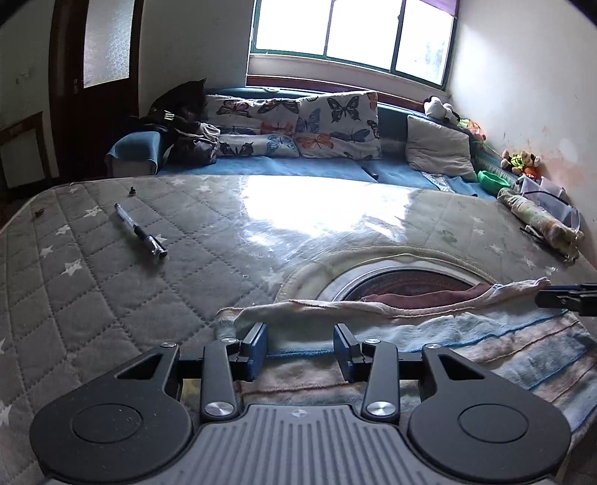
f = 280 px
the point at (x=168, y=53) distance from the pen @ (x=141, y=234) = 6 feet
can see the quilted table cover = Yes
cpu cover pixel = Not found
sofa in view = Yes
